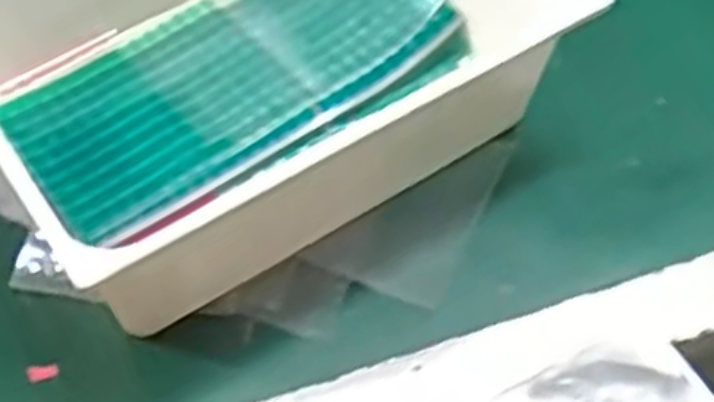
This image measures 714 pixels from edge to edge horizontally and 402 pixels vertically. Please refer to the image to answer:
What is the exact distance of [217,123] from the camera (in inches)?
27.04

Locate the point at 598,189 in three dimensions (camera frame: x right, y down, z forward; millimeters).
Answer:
(154, -8, 669)

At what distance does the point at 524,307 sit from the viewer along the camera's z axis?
24.28 inches

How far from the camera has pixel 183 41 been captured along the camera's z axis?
28.36 inches

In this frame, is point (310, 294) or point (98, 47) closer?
point (310, 294)

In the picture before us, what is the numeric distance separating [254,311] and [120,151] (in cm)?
15.0

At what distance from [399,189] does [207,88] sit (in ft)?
0.507

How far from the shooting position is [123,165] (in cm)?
66.2

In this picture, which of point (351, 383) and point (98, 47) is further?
point (98, 47)

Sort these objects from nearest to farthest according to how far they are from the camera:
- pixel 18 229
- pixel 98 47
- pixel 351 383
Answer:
pixel 351 383, pixel 18 229, pixel 98 47

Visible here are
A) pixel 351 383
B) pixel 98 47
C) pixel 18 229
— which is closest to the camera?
pixel 351 383

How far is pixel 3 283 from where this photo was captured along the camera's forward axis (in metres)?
0.594

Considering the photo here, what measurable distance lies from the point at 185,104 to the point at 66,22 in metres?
0.116

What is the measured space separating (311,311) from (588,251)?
0.174m

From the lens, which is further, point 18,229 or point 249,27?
point 249,27

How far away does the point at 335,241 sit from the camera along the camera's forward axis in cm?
65.3

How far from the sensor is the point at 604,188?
670mm

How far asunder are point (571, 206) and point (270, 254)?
7.64 inches

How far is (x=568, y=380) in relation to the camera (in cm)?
45.1

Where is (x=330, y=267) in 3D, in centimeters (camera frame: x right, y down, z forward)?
(-1.7, 4.0, 62.4)

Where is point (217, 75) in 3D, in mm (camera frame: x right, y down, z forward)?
(-99, -89, 709)

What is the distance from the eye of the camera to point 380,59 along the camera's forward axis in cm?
71.6
